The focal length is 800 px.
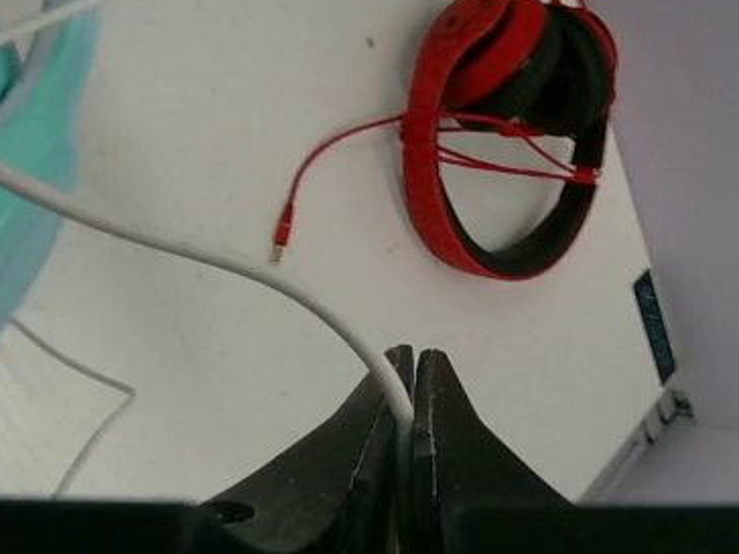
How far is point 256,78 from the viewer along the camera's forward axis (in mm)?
438

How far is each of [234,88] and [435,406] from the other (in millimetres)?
351

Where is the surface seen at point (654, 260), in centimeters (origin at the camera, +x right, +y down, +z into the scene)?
(25.7, -1.5, 69.4)

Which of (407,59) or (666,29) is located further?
(666,29)

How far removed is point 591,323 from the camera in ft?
2.081

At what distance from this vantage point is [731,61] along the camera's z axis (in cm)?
55.8

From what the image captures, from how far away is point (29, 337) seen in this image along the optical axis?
1.205 feet

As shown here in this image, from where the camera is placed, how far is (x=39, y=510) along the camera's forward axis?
35 mm

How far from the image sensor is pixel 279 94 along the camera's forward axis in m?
0.448

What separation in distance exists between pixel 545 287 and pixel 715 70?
207mm

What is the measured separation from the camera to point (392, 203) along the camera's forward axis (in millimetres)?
499

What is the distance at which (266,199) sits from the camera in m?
0.444

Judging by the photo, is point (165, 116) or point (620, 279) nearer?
point (165, 116)

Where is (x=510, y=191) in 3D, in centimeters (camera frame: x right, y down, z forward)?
(10.2, -6.1, 56.3)

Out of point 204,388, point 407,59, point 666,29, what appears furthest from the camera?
point 666,29

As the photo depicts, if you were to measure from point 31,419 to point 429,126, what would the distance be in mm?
257

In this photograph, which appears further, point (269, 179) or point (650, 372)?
point (650, 372)

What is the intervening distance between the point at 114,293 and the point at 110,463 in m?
0.081

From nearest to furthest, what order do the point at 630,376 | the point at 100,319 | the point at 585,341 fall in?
the point at 100,319 < the point at 585,341 < the point at 630,376

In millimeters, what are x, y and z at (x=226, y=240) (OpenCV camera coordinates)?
(-74, -19, 428)

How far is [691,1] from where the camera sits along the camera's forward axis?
558 mm

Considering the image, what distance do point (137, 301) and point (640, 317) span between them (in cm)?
45.2

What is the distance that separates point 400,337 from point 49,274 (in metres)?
0.215
